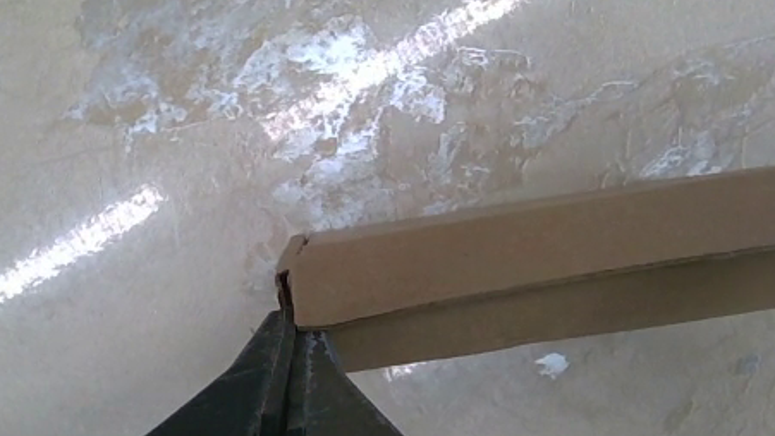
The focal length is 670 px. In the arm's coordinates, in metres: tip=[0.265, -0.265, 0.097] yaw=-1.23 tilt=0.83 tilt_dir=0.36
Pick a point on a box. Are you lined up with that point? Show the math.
Box: at (660, 253)
Spot straight below the gripper: (312, 287)
Error right in the picture ≈ 0.073 m
Error up in the picture ≈ 0.019 m
Picture right, in the arm's axes = (cos(yaw), sin(yaw)) = (cos(-1.23), sin(-1.23)) = (0.334, -0.942)
Picture up, in the arm's axes = (-sin(yaw), cos(yaw)) = (0.942, 0.334)
Move = error right × picture right + error up × picture up = 0.073 × (0.334, -0.942) + 0.019 × (0.942, 0.334) = (0.042, -0.062) m
New position = tip + move = (0.265, -0.265) + (0.042, -0.062) = (0.307, -0.327) m
Distance to move = √(0.042² + (-0.062)²) = 0.075 m
Lined up (within 0.02 m)? 0.075 ≥ 0.02, so no
